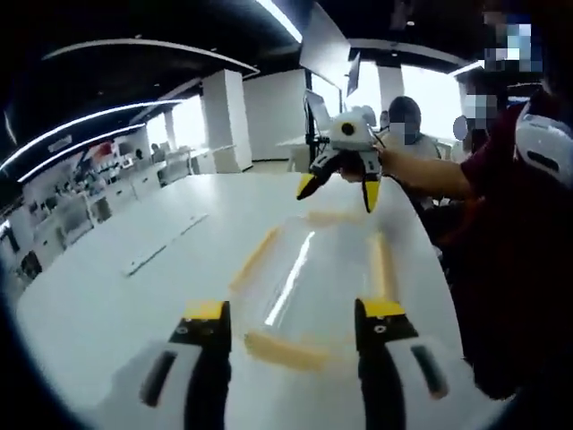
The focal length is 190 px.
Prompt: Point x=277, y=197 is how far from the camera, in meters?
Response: 0.597 meters

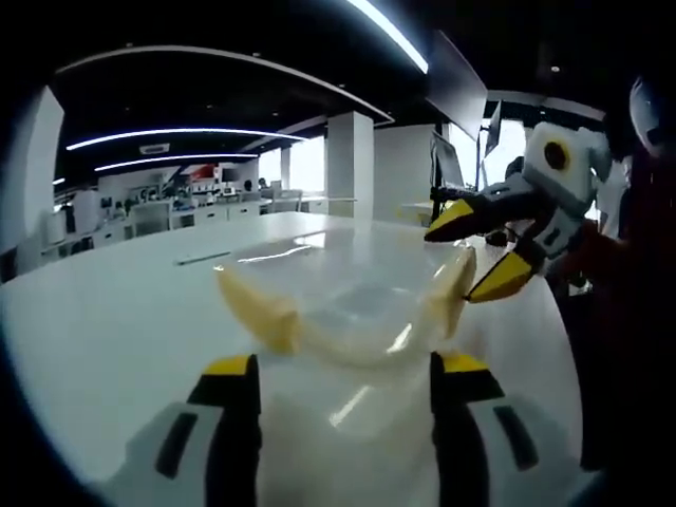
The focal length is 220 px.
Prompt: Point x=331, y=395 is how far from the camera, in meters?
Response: 0.127 meters

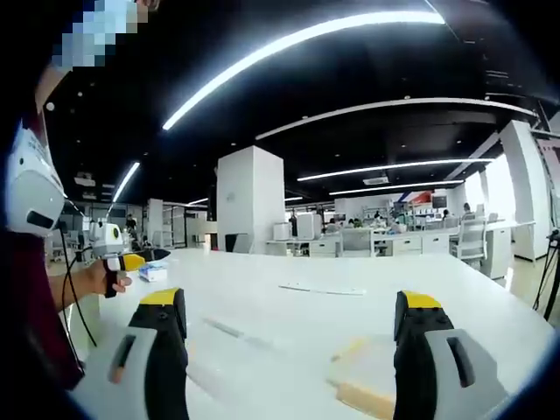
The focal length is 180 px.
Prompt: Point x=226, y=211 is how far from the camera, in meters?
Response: 3.658 meters

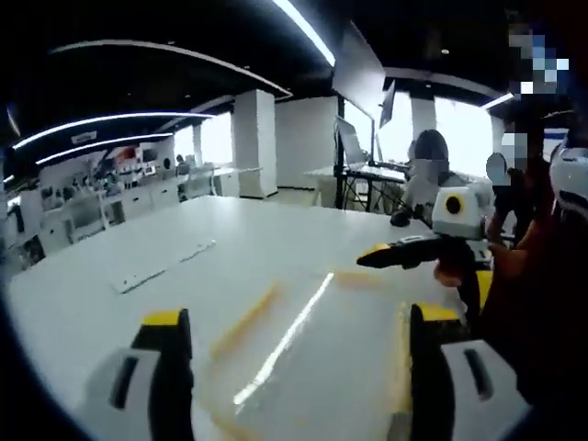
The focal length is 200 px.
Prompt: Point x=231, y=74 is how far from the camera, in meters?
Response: 3.010 meters

